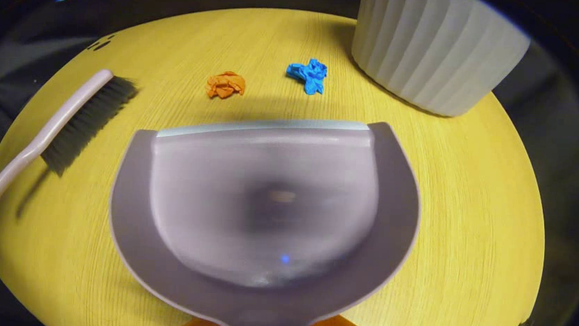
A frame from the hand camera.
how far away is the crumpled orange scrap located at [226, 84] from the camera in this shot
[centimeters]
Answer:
20.4 cm
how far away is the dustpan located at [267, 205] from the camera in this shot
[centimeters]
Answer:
15.3 cm
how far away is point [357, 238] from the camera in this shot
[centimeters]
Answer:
14.3 cm
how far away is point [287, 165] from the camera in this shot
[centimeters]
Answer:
16.4 cm
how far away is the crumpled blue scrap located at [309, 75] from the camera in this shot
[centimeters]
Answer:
21.3 cm
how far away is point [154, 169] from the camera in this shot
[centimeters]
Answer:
15.6 cm
